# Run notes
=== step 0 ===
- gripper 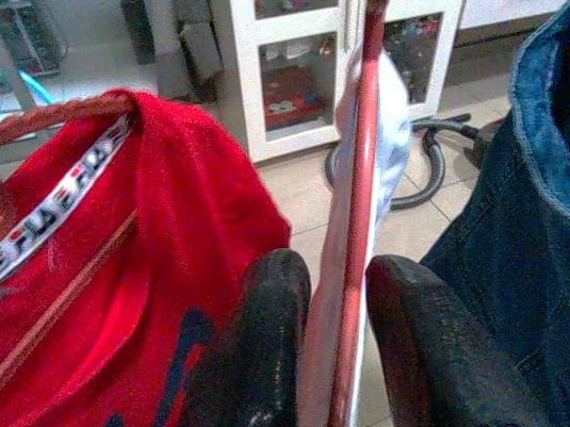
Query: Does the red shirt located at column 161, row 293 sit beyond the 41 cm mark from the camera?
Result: no
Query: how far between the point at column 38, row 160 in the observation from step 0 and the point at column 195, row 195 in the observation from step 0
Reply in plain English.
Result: 8.7 cm or so.
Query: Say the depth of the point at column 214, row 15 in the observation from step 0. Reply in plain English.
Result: Depth: 105.2 cm.
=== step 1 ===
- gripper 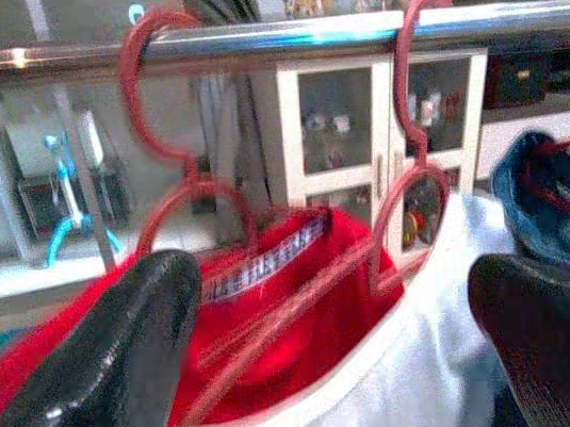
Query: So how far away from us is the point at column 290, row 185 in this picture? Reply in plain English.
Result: It's 109.1 cm away.
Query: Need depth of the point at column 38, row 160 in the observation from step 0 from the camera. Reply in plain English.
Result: Close to 24.6 cm.
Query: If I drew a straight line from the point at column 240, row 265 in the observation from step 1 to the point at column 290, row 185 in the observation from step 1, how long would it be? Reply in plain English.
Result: Close to 83.7 cm.
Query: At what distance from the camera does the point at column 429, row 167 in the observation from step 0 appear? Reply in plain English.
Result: 119.7 cm, roughly.
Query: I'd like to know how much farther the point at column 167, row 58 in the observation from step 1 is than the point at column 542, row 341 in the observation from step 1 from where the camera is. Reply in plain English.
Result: 13.2 cm more distance.
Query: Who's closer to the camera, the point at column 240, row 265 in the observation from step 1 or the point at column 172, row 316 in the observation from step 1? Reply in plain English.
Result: The point at column 172, row 316 in the observation from step 1 is nearer the lens.
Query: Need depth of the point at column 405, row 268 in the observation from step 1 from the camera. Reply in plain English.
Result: Close to 21.8 cm.
